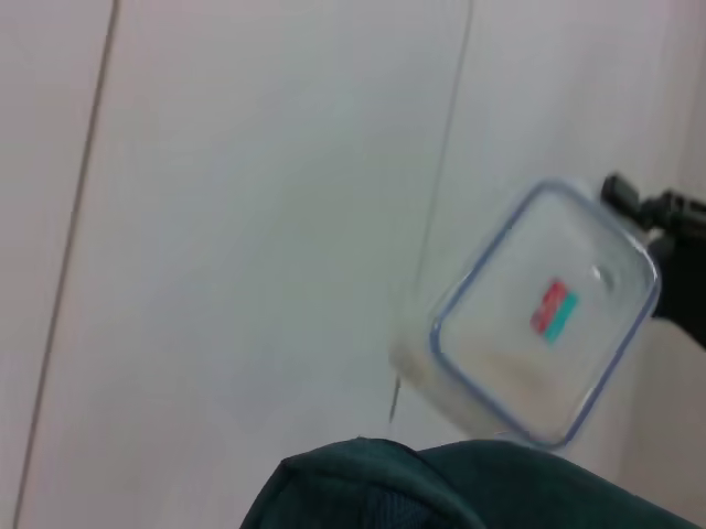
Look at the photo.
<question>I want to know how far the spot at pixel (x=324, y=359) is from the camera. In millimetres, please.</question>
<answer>568 millimetres</answer>
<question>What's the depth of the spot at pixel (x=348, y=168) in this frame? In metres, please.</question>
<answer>0.548 metres</answer>
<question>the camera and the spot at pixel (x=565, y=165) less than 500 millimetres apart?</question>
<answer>No</answer>
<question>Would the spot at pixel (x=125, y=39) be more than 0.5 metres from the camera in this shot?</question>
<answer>No</answer>
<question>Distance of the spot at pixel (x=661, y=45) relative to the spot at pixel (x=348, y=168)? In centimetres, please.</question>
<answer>98.6 centimetres</answer>
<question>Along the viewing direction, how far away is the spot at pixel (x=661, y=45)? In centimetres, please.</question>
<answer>126.7 centimetres</answer>
